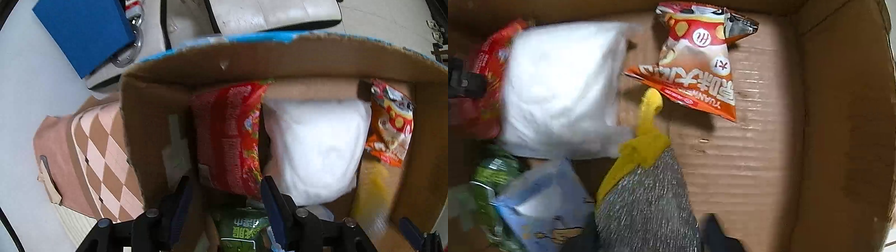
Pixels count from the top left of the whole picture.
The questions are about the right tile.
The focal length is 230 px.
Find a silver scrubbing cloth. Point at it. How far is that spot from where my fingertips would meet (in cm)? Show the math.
Where the fingertips would meet: at (653, 221), depth ≈ 12.9 cm
Silver scrubbing cloth: at (653, 234), depth ≈ 9.8 cm
Forward = object depth - fingertip depth = 9.8 - 12.9 = -3.1 cm
Right of the fingertips ≈ 0.0 cm
Down from the fingertips ≈ -0.3 cm
Distance = √(forward² + right² + down²) = √((-3.1)² + 0.0² + (-0.3)²) = 3.1 cm
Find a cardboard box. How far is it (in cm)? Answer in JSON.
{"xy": [839, 100], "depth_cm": 11.2}
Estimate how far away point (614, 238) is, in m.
0.10
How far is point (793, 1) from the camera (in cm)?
11.9
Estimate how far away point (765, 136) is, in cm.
16.4
